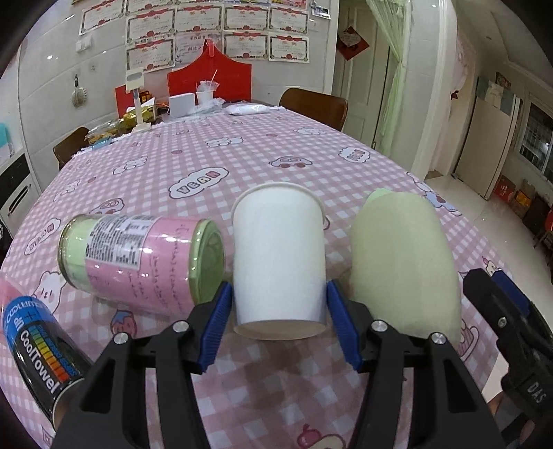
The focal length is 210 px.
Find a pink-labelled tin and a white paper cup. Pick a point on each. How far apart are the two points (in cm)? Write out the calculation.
Pink-labelled tin: at (141, 264), depth ≈ 9.7 cm
White paper cup: at (279, 263), depth ≈ 10.8 cm
Gap in the image plane ≈ 7.4 cm
Depth gap = 10.8 - 9.7 = 1.1 cm
Total distance = sqrt(gap in the image plane^2 + depth gap^2) = sqrt(7.4^2 + 1.1^2) = 7.5 cm
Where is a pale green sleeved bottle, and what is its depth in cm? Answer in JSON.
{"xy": [403, 263], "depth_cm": 9.8}
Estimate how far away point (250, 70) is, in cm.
83.0
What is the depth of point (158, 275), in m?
0.097
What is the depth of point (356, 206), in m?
0.252
